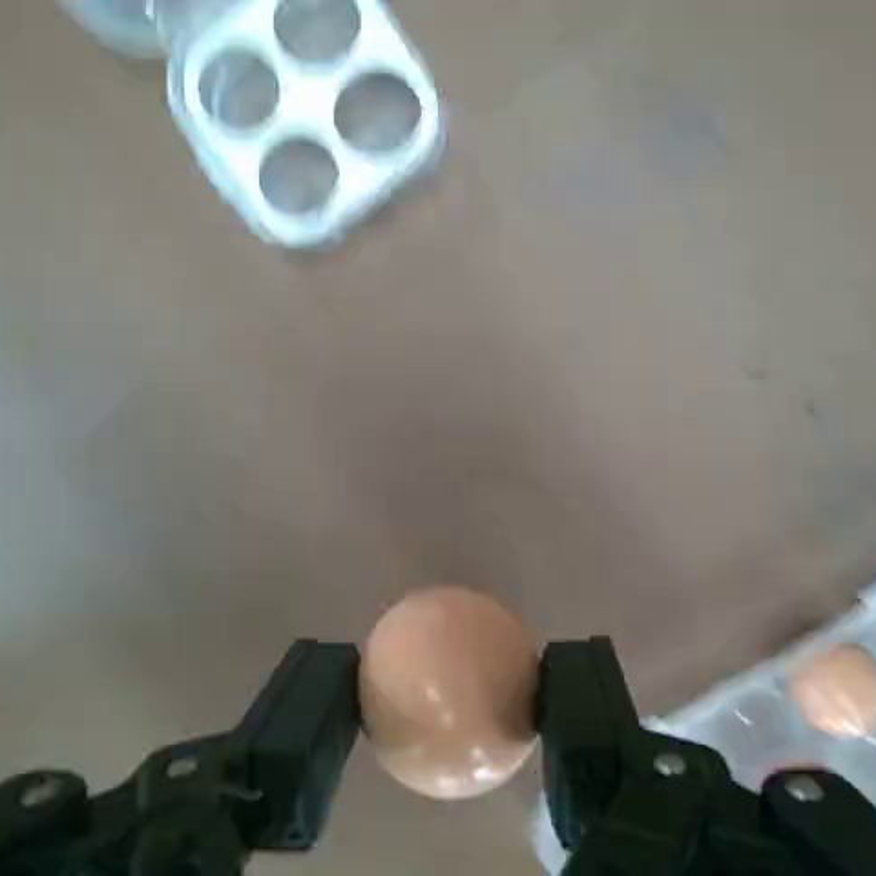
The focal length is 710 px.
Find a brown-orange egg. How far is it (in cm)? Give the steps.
Position in the image: (840, 688)
Edges: (818, 655), (869, 733)
Apparent span = √((869 - 818)² + (733 - 655)²) = 93 px
Real span ≈ 4.1 cm
Distance = focal length × real span / apparent span = 710 × 4.1 / 93 = 31.3 cm
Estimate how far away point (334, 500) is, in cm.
38.1
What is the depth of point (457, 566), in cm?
38.2
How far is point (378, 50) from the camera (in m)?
0.31
